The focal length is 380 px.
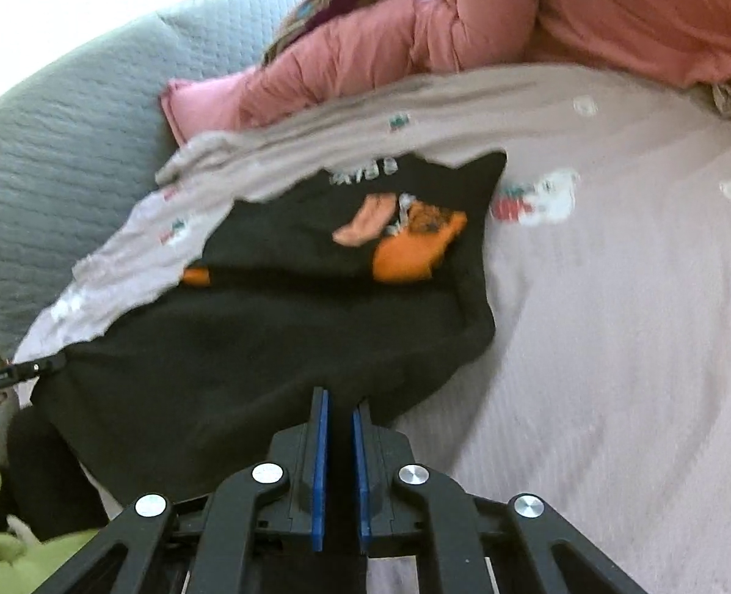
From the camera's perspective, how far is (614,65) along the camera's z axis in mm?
385

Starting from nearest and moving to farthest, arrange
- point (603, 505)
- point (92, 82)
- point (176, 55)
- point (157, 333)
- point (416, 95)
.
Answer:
point (603, 505)
point (157, 333)
point (416, 95)
point (92, 82)
point (176, 55)

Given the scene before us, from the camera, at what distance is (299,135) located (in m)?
0.693

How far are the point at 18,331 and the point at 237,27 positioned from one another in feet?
4.156

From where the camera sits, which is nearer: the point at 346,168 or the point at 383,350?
the point at 383,350

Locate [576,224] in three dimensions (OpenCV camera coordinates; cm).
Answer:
(17.5, -6.0, 27.1)

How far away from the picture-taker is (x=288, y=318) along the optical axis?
0.968ft

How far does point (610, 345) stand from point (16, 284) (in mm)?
1075

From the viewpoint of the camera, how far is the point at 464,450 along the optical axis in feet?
0.585

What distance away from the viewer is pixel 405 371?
0.188 metres

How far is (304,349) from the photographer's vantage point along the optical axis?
26.9cm

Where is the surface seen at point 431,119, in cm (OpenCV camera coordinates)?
(10.3, -26.8, 51.6)

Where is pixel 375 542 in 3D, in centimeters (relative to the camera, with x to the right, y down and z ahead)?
(0.3, 4.7, 6.1)

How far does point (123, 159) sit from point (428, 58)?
82.9 cm

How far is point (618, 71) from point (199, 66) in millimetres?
1190

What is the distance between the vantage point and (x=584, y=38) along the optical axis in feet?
1.312

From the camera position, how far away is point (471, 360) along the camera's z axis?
0.685 ft

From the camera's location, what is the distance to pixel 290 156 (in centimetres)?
63.4

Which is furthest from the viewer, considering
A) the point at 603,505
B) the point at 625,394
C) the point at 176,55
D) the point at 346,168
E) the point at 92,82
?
the point at 176,55

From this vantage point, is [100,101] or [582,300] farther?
[100,101]

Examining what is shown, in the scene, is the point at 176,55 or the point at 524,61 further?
the point at 176,55

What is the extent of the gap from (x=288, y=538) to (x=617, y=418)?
17.4 cm

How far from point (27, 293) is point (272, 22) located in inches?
52.73
